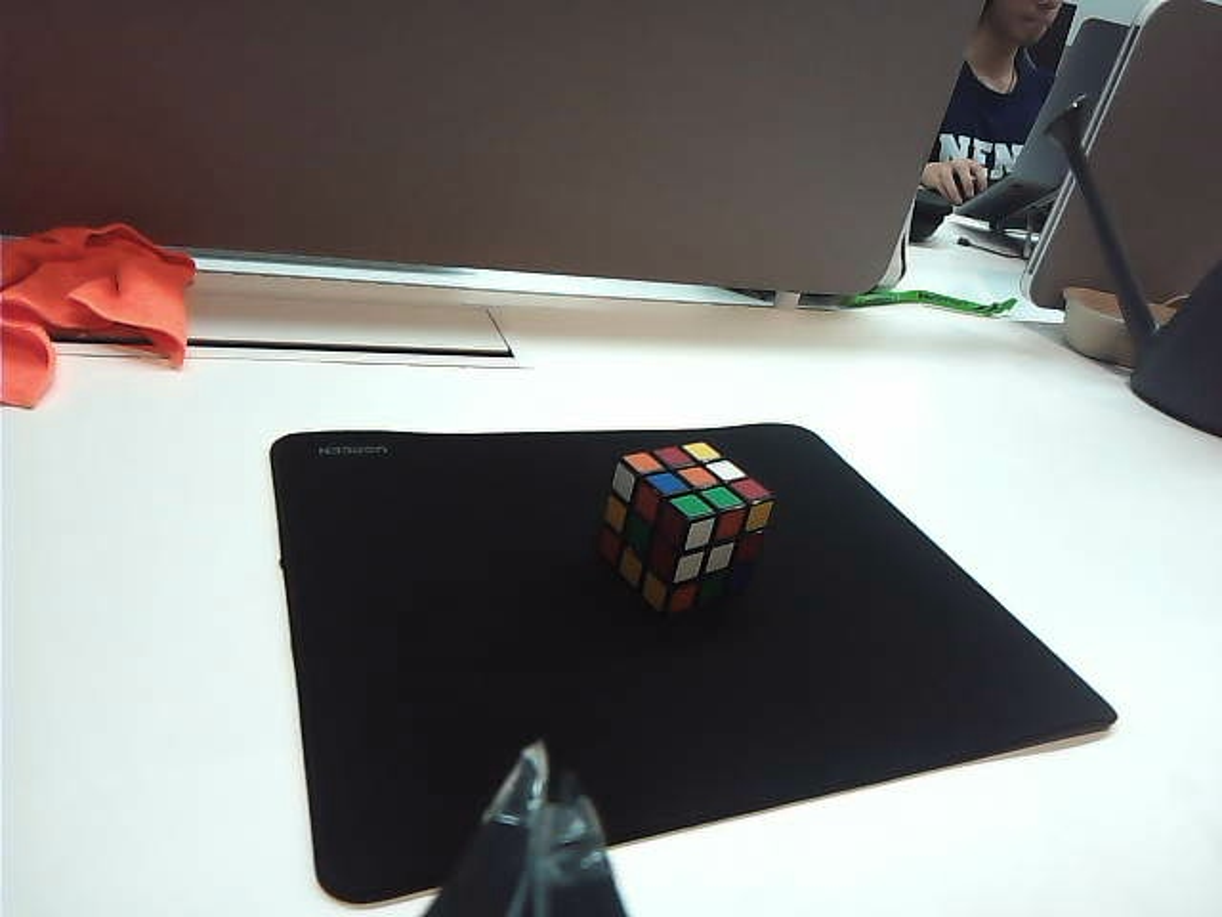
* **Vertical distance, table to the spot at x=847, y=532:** 0.0cm
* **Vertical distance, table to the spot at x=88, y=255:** 3.0cm
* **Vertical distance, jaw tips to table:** 18.4cm
